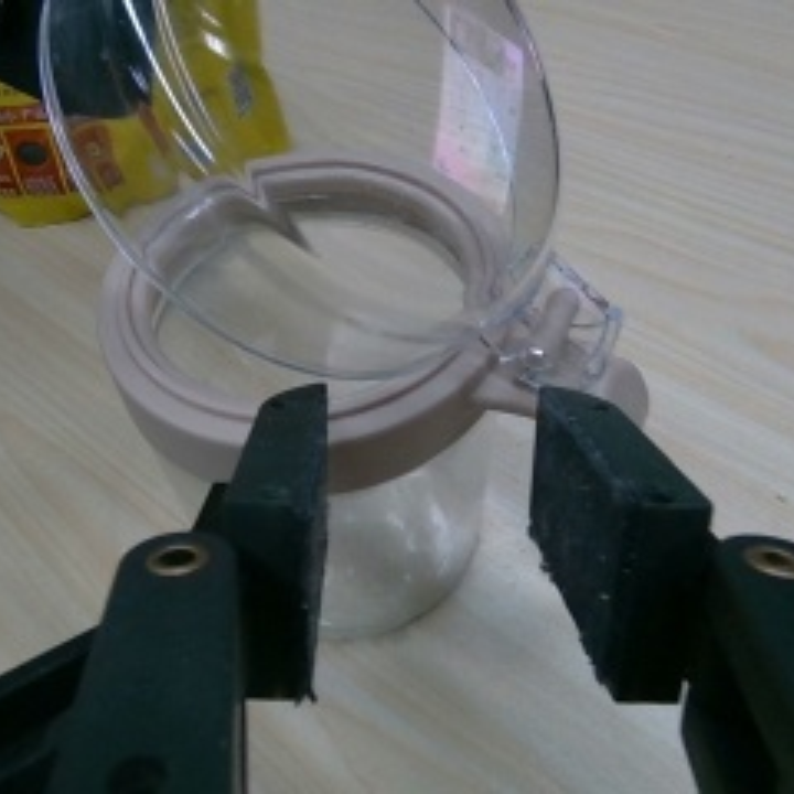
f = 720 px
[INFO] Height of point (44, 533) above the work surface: 0 millimetres
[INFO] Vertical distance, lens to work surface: 188 millimetres
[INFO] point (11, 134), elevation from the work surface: 40 millimetres
